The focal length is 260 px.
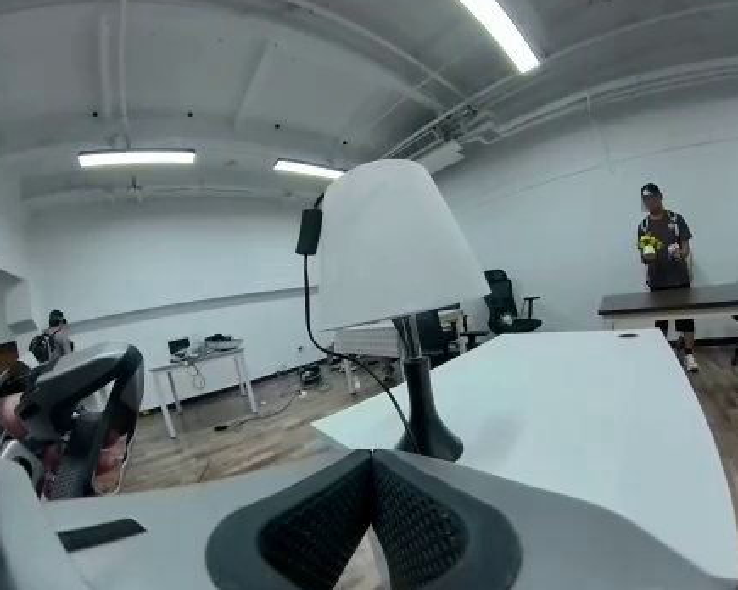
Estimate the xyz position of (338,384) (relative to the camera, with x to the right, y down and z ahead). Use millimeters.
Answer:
(-408, 1168, 3232)

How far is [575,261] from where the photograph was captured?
2.509 metres

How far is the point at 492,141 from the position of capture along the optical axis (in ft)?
9.254

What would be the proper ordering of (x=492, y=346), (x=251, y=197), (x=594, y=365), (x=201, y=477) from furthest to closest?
(x=251, y=197), (x=201, y=477), (x=492, y=346), (x=594, y=365)

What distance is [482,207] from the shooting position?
338.6 centimetres

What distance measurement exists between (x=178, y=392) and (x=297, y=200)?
12.464 feet

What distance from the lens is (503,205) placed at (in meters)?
3.157

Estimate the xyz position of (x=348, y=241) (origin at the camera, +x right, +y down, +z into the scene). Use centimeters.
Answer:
(-2.1, -5.5, 26.1)

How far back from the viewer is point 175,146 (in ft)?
8.198

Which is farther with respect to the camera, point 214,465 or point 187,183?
point 187,183

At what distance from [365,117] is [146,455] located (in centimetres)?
458.2

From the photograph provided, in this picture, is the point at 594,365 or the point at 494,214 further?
the point at 494,214

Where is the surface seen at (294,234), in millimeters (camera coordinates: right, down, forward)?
(-1347, -1107, 4573)

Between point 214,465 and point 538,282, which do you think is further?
point 538,282

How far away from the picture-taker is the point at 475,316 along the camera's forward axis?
3623 mm

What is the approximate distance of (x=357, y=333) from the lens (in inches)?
98.19

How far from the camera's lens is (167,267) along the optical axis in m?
3.278

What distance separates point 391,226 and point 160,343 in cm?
421.6

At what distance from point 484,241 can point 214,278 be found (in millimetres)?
4041

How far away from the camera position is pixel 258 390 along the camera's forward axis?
134.09 inches

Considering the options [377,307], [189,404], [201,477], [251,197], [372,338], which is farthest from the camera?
[251,197]

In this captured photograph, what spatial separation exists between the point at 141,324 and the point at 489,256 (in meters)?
5.009

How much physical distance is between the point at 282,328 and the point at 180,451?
264.0 centimetres
